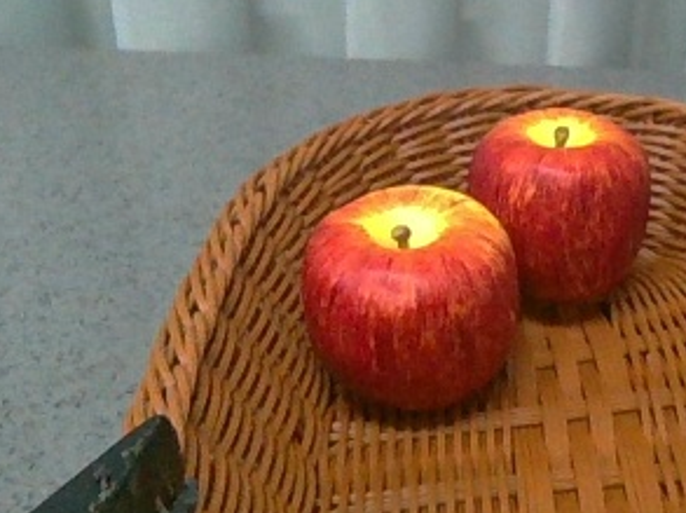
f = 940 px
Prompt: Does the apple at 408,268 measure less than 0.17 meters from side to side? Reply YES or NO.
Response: YES

